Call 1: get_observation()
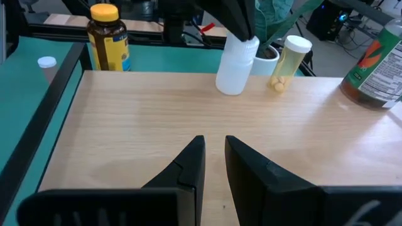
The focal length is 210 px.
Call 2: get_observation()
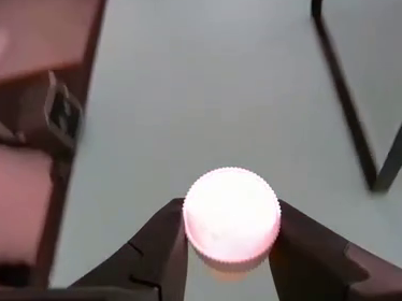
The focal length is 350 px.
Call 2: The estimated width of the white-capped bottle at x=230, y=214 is 2.6 centimeters.
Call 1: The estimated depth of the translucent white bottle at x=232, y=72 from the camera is 20.8 centimeters.
